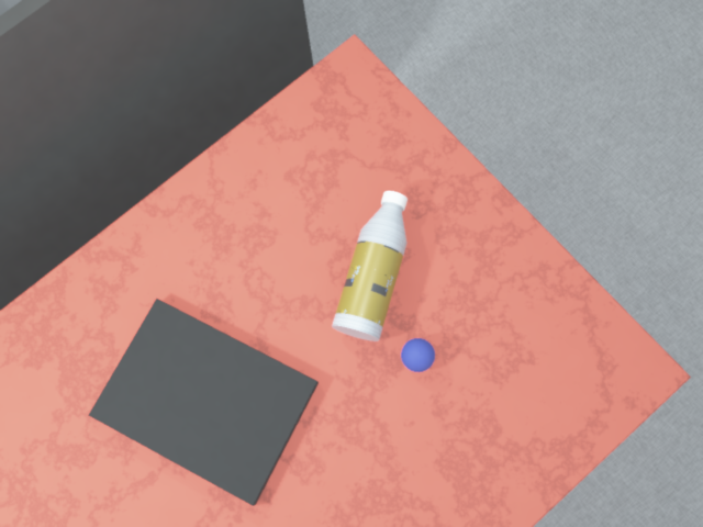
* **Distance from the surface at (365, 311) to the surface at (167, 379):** 245 mm
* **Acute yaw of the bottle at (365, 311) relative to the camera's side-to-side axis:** 74 deg
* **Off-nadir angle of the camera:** 15 deg
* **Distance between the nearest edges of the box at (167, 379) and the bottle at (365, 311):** 63 mm
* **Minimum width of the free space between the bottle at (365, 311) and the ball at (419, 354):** 29 mm
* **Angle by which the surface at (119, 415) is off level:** 0 deg
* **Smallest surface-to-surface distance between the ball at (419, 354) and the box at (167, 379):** 100 mm
